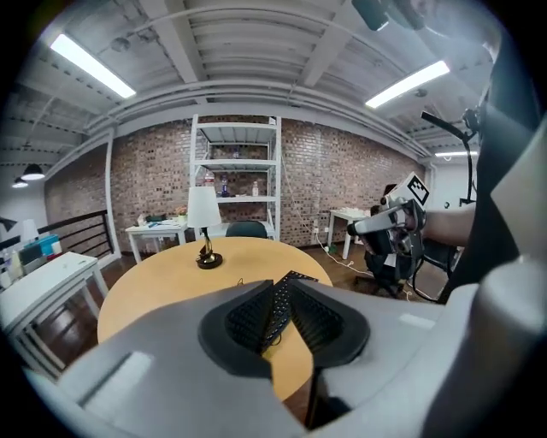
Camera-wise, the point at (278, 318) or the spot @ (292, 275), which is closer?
The point at (278, 318)
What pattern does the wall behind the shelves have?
A brick pattern
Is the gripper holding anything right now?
The gripper does not appear to be holding anything; its black fingers are over the round table.
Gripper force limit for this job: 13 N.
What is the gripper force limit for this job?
The gripper force limit is 13 N.
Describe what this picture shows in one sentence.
A wide fisheye view from a gripper shows a round wooden table with a lamp on it, in a room with white shelves, side tables and another robot arm on the right.
